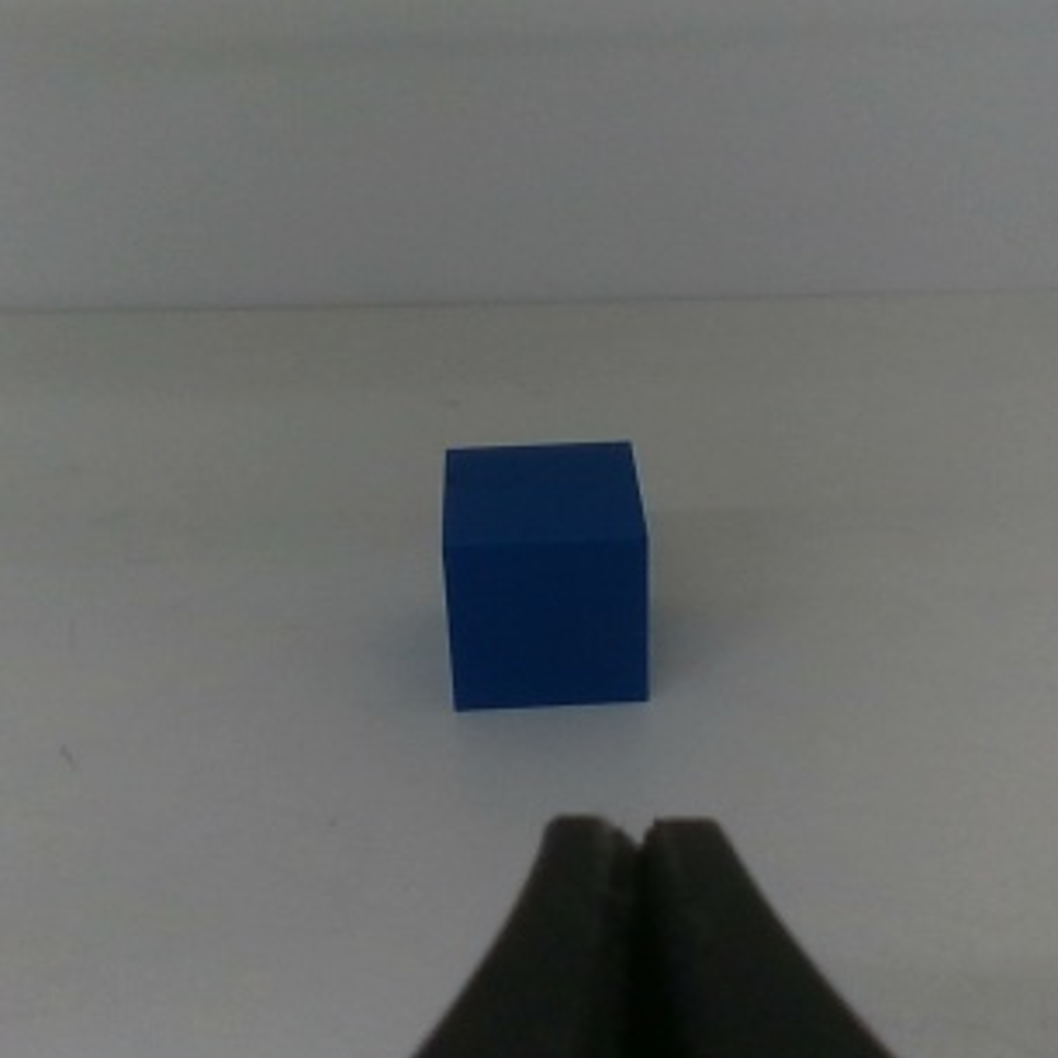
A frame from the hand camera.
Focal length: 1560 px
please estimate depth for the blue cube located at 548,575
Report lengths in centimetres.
approx. 38.3 centimetres

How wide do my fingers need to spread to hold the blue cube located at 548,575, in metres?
approx. 0.050 metres

